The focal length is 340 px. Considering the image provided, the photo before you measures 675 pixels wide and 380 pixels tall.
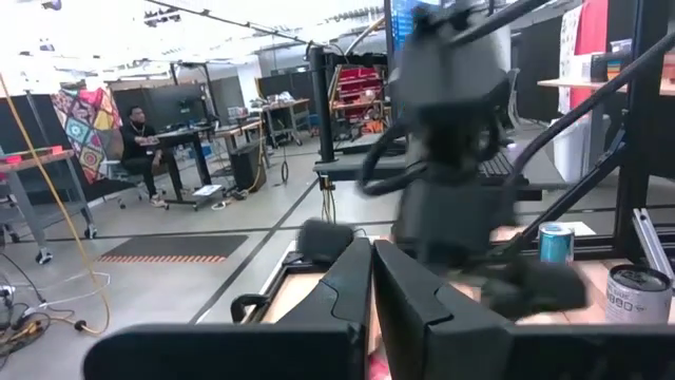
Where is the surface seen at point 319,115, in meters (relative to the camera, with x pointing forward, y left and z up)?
(1.206, 0.076, 0.273)

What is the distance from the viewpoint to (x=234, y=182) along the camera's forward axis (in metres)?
4.76

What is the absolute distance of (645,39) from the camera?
551 millimetres

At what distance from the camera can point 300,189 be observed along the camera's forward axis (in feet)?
14.02

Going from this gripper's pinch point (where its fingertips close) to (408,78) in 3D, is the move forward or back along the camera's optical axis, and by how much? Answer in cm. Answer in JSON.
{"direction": "forward", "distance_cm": 8.6}

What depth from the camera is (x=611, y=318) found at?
0.41m

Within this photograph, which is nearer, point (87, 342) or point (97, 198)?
point (87, 342)

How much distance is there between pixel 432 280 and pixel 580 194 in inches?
28.58

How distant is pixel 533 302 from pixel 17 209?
178.50 inches

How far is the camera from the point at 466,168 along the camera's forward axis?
227 millimetres

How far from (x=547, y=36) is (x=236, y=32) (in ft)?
13.76

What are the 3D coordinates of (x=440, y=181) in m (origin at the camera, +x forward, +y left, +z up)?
(0.226, -0.066, 0.008)

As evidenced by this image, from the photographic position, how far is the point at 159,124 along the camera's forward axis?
392.4 centimetres

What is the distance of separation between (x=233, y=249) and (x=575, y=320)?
273.2 cm

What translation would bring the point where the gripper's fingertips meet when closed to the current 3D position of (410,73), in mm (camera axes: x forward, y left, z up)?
(86, -30, 88)

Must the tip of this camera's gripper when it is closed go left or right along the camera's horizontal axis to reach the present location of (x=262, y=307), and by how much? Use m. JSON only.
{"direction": "left", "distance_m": 0.166}

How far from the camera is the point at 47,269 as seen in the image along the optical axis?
3.02 m

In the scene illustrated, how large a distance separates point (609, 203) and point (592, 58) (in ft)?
3.82

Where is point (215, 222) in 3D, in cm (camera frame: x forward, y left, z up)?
(363.7, 132.9, -30.9)

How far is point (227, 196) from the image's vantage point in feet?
14.37

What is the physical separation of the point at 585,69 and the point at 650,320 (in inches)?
115.96

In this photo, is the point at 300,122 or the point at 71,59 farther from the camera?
the point at 300,122

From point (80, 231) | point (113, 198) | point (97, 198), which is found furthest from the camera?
point (113, 198)

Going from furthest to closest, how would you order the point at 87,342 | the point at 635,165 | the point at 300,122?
the point at 300,122 → the point at 87,342 → the point at 635,165

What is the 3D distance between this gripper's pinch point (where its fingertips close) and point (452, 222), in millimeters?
109

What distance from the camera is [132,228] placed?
3758mm

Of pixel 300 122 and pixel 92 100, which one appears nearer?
pixel 92 100
